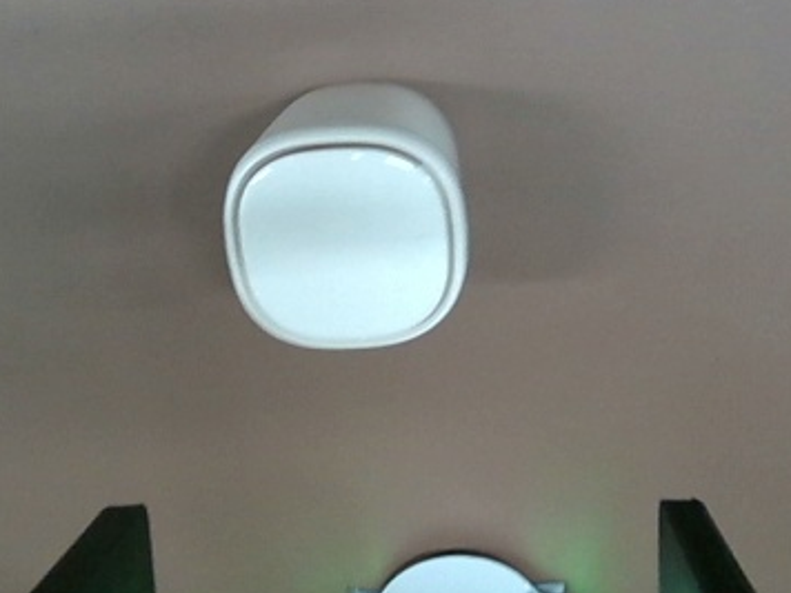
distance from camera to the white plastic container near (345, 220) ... 470 mm.
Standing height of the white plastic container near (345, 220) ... 139 mm.
